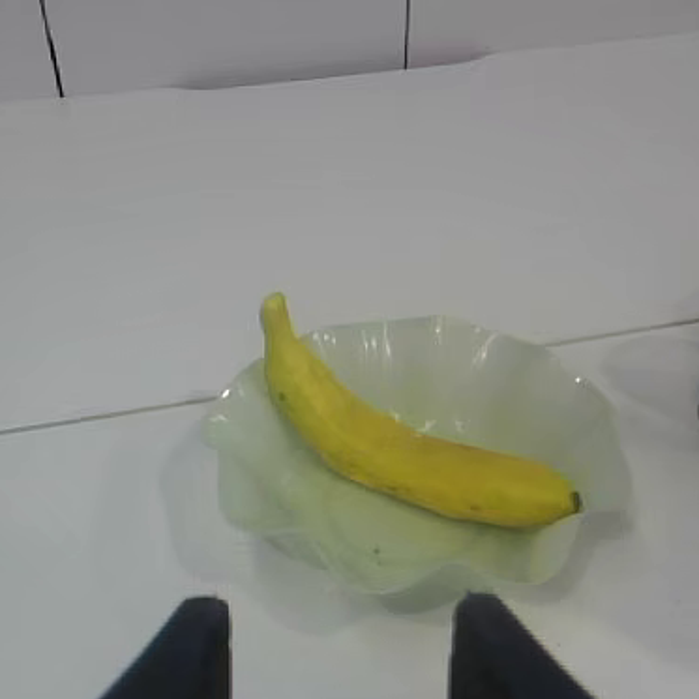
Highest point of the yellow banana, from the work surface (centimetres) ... 8.0
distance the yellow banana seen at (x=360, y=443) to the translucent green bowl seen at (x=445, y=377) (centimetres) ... 8.1
